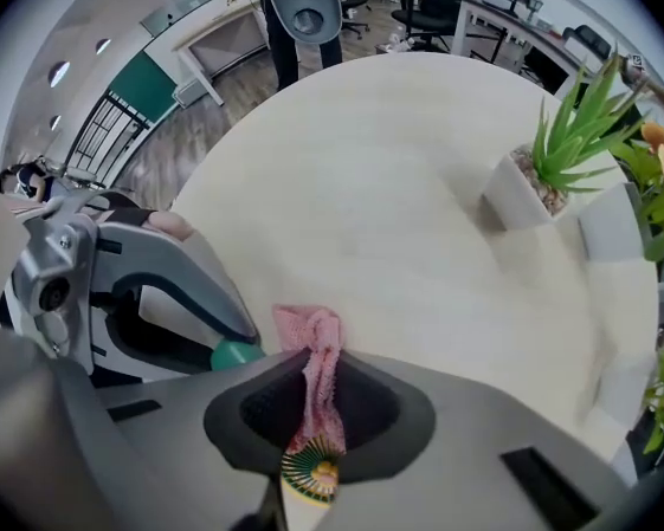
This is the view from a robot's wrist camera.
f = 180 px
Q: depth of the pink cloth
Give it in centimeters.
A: 9.7 cm
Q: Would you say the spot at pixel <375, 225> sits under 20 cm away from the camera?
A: yes
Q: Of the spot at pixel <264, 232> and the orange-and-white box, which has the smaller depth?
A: orange-and-white box not found
